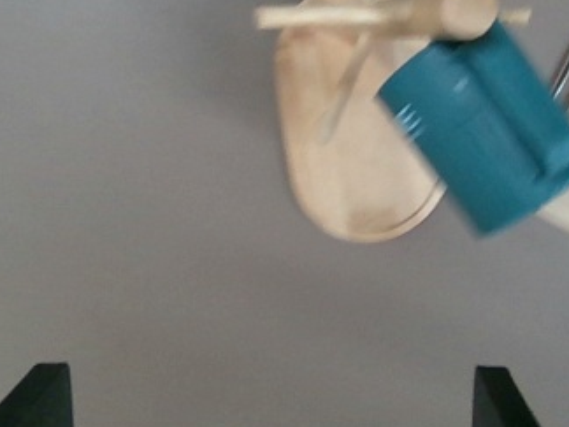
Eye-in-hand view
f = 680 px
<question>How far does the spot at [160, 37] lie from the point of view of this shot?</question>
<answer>21.4 in</answer>
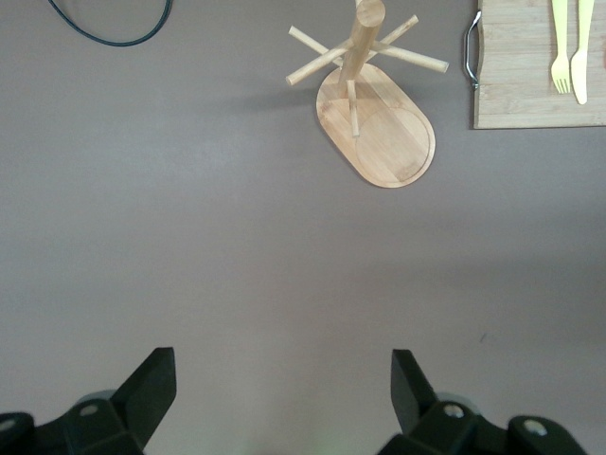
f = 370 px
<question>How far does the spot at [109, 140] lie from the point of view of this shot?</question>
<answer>24.2 in</answer>
